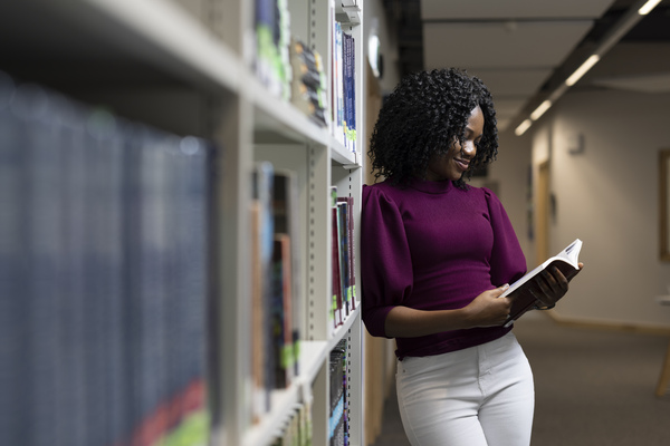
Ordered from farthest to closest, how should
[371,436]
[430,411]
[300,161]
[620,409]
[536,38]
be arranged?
1. [536,38]
2. [620,409]
3. [371,436]
4. [430,411]
5. [300,161]

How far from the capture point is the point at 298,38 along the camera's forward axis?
1.28 meters

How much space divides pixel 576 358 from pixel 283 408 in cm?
638

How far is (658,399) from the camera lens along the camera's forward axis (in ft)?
16.3

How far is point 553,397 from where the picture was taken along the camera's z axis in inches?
198

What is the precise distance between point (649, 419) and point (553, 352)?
253 centimetres

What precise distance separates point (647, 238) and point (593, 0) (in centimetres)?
466

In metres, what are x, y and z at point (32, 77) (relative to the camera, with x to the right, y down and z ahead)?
(-0.28, -0.14, 0.65)

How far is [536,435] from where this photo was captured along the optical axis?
4.10 metres

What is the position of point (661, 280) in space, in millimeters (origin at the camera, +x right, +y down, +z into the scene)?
(3941, 694, 8352)

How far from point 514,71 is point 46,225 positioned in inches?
277

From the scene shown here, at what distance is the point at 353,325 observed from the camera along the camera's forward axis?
5.81 feet

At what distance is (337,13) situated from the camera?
5.64 feet

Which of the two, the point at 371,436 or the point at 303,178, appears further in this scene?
the point at 371,436

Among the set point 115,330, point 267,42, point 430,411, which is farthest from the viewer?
point 430,411

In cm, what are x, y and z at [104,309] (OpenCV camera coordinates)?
(-15, 6, 46)

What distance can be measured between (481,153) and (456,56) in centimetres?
475

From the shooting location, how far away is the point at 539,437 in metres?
4.05

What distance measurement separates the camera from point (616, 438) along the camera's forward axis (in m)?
4.05

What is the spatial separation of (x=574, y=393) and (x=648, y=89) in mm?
3341

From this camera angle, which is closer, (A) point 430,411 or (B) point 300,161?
(B) point 300,161

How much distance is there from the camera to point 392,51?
6.66m

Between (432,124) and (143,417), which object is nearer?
(143,417)
